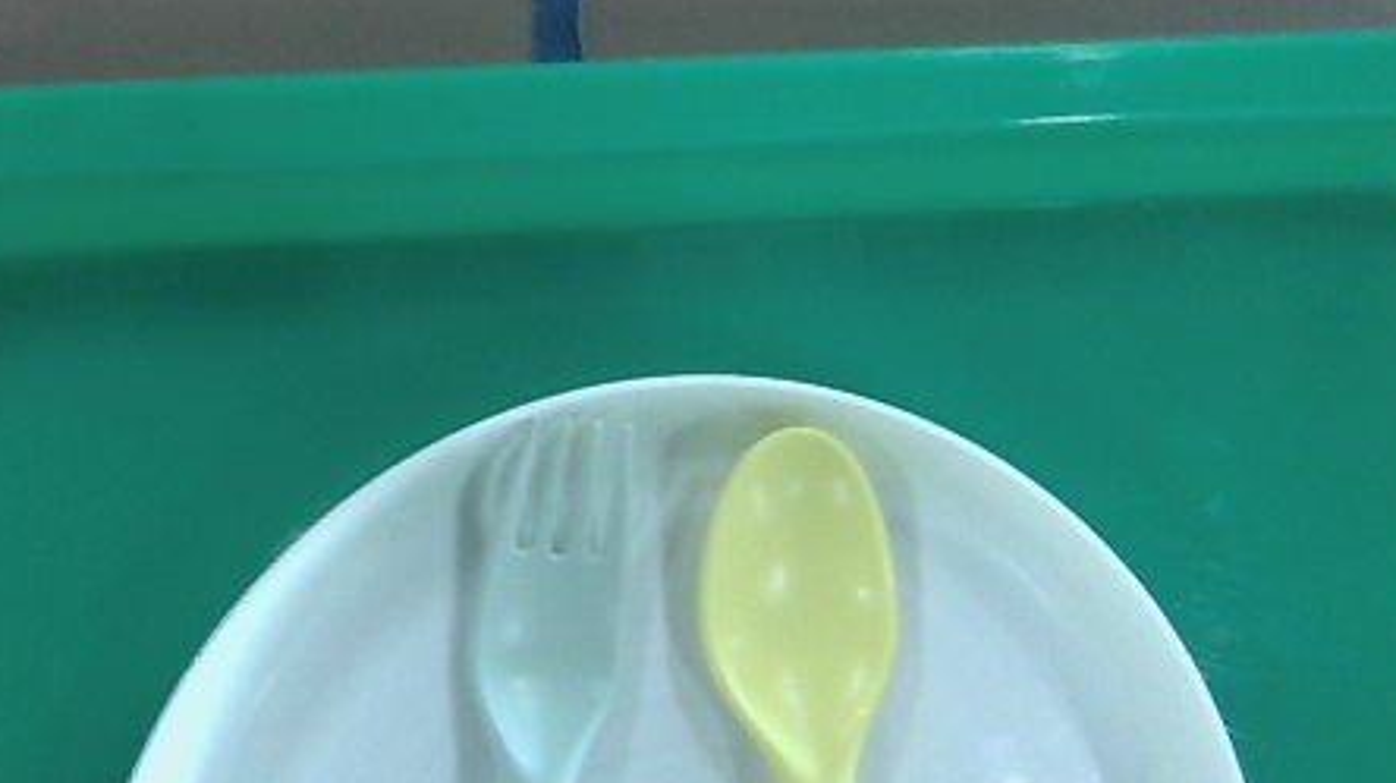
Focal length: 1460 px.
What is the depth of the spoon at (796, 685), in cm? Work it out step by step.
True span ≈ 2.8 cm
Edge pixels: (718, 685), (888, 685)
Apparent span = 888 - 718 = 170 px
Depth = focal length * true span / apparent span = 1460 * 2.8 / 170 = 24.0 cm
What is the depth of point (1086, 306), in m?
0.26
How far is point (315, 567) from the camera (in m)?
0.23
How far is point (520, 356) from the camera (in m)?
0.25
